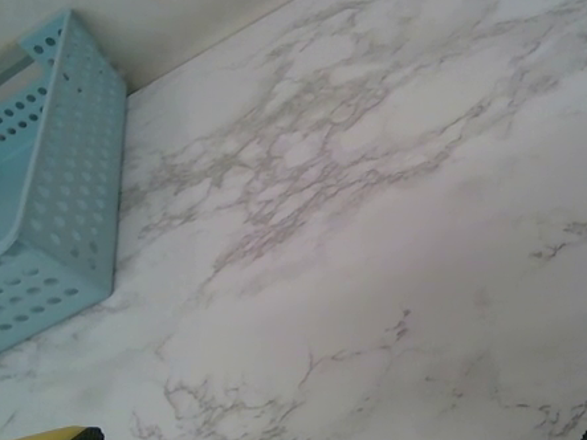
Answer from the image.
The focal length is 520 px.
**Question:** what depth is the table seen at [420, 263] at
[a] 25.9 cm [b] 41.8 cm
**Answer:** [a] 25.9 cm

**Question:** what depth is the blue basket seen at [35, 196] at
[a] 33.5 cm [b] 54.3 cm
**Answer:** [a] 33.5 cm

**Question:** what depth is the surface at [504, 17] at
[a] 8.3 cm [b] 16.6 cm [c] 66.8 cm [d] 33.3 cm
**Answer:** [d] 33.3 cm

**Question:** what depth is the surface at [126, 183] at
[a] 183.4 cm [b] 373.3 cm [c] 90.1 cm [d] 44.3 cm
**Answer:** [d] 44.3 cm

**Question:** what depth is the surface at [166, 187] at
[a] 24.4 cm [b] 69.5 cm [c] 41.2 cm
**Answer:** [c] 41.2 cm

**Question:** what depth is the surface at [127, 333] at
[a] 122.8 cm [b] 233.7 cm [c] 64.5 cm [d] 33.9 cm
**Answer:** [d] 33.9 cm

